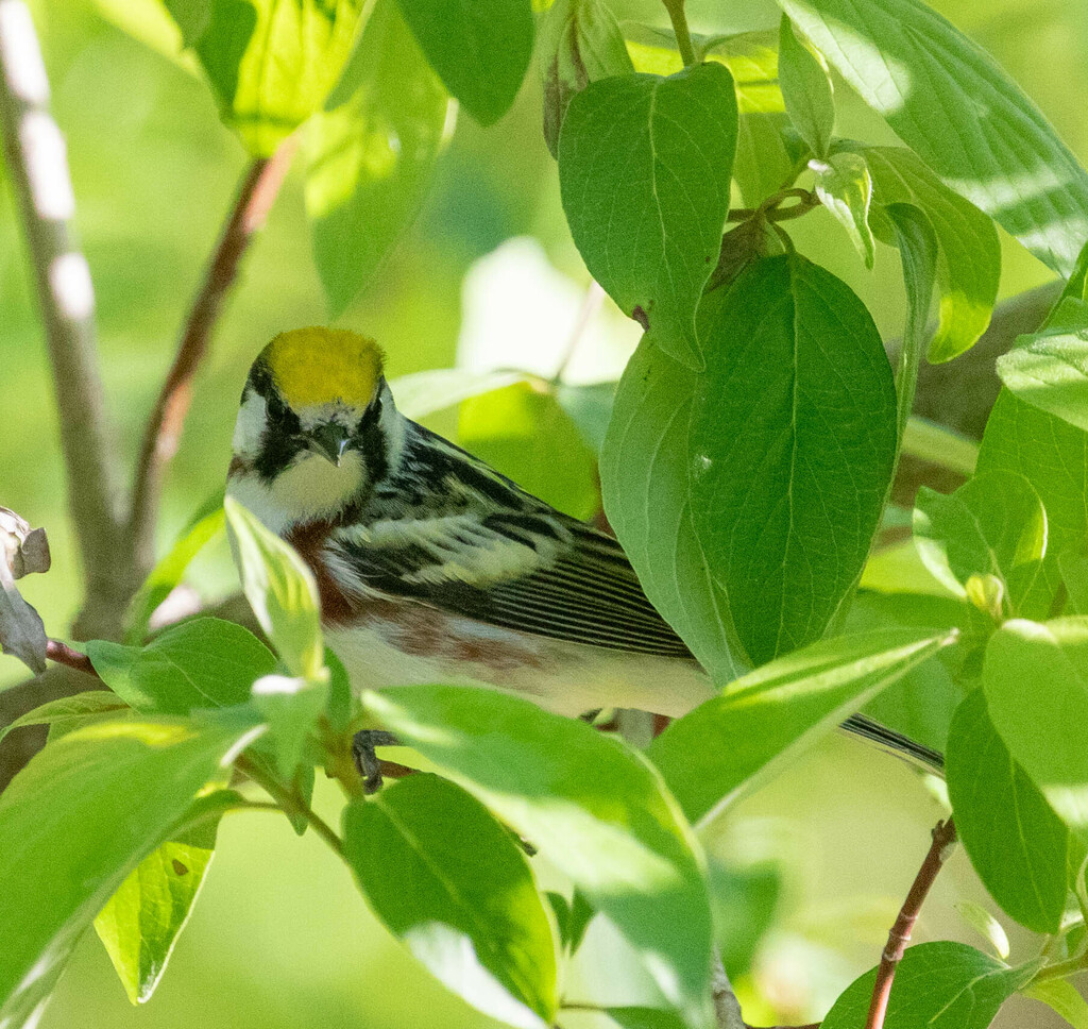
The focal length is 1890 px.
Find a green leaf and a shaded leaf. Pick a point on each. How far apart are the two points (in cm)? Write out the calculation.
Green leaf: at (789, 448), depth ≈ 26.9 cm
Shaded leaf: at (576, 816), depth ≈ 21.9 cm
Gap in the image plane ≈ 5.4 cm
Depth gap = 26.9 - 21.9 = 5.0 cm
Straight-line distance = sqrt(gap in the image plane^2 + depth gap^2) = sqrt(5.4^2 + 5.0^2) = 7.4 cm
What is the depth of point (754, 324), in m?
0.275
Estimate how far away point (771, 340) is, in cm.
27.4
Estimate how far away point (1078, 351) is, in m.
0.249
